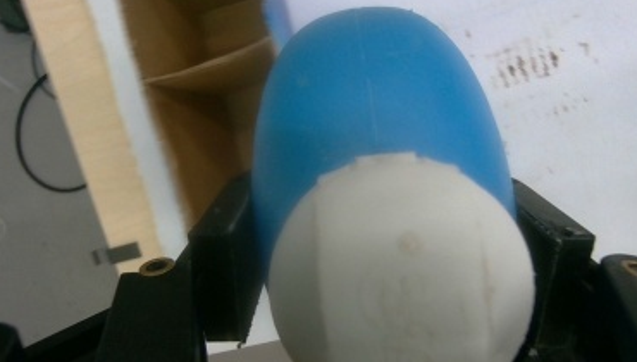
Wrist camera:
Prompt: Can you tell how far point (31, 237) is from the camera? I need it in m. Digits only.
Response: 1.22

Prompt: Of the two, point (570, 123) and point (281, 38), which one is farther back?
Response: point (570, 123)

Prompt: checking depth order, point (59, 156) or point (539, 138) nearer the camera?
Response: point (539, 138)

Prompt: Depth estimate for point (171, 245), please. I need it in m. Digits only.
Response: 0.47

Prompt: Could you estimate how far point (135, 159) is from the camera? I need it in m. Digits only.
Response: 0.46

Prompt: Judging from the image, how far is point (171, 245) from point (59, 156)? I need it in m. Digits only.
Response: 0.95

